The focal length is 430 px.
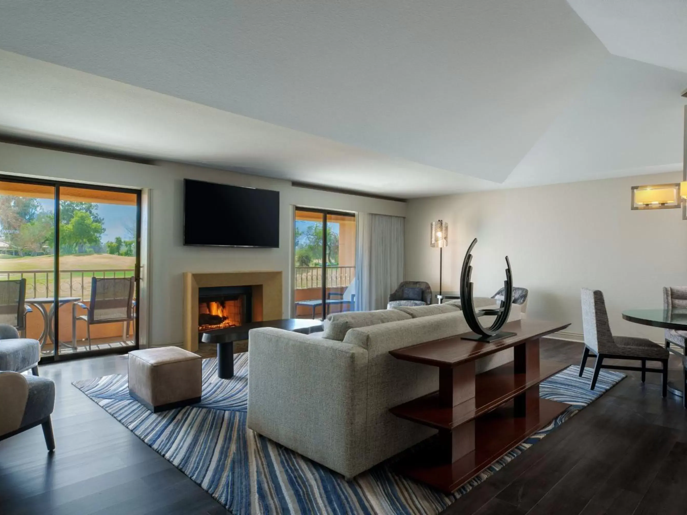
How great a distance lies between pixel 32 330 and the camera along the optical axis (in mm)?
4723

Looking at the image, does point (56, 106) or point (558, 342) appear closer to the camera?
point (56, 106)

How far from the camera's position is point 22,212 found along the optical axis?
4598 mm

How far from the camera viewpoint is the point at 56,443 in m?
2.77

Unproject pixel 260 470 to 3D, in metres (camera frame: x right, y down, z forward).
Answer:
(-0.46, 1.20, 2.41)

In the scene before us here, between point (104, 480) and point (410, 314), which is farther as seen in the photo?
point (410, 314)

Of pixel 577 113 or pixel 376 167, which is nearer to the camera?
pixel 577 113

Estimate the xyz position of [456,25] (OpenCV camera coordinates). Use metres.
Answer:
(0.72, -1.47, 2.70)

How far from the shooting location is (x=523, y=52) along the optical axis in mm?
3082

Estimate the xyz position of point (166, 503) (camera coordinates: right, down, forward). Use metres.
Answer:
(-0.86, 1.20, 2.09)

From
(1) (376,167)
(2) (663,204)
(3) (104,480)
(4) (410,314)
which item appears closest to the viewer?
(3) (104,480)

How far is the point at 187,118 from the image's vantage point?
3672 millimetres

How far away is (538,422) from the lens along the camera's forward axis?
9.89ft

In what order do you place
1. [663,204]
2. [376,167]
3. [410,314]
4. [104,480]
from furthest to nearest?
1. [376,167]
2. [663,204]
3. [410,314]
4. [104,480]

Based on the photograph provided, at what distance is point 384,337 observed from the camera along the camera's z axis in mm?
2394

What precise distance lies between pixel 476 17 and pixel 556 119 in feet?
8.03

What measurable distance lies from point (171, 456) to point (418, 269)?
655cm

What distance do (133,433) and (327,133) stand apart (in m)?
2.72

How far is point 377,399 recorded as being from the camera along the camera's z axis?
235cm

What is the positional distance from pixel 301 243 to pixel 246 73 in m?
4.45

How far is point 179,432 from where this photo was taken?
9.56 ft

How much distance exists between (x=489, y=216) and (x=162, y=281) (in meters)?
5.32

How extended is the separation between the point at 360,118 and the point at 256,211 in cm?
301
